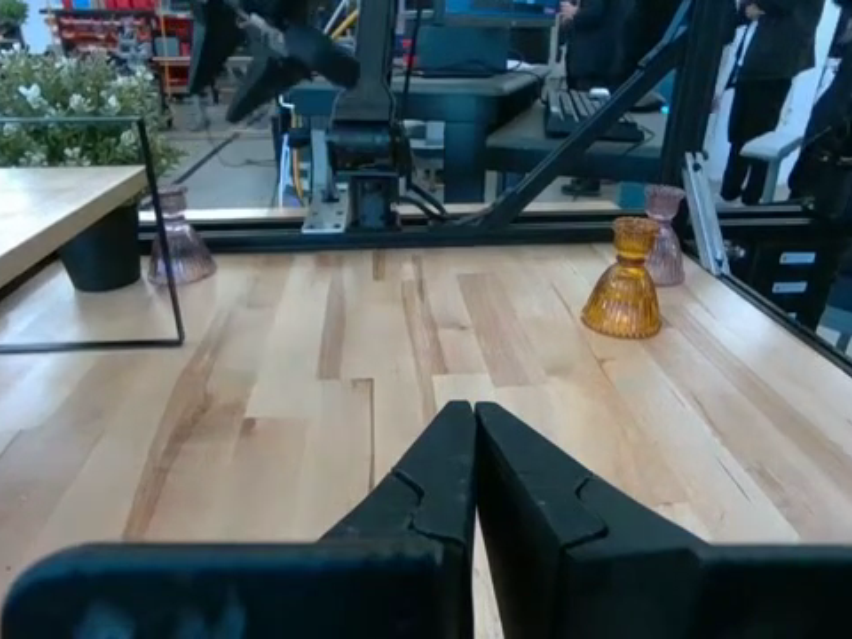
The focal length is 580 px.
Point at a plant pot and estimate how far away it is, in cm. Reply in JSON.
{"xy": [100, 256], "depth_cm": 55.8}
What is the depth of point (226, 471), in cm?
34.4
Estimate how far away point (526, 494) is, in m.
0.070
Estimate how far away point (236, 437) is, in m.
0.373
